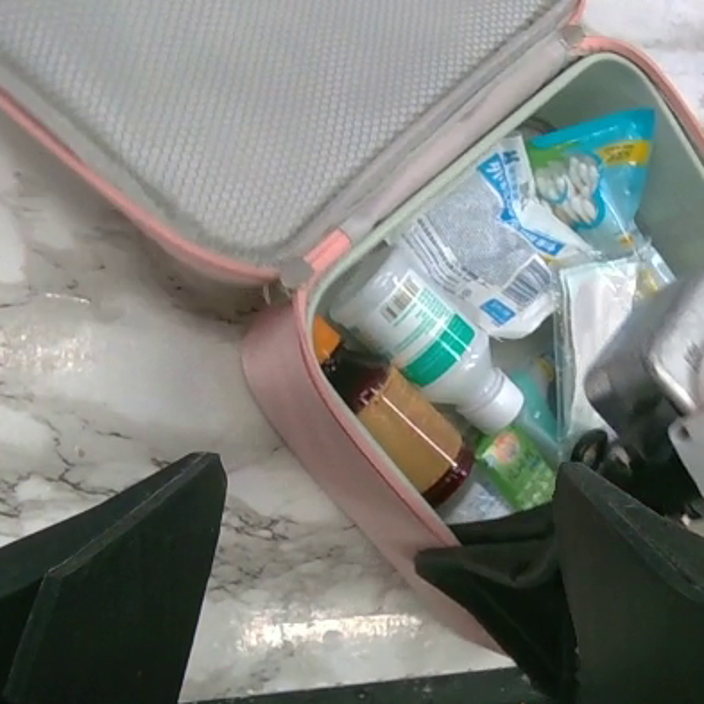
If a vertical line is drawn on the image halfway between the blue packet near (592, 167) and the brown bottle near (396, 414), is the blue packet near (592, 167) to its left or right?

right

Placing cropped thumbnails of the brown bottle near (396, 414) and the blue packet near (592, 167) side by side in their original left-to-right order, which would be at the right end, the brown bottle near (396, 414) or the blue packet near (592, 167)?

the blue packet

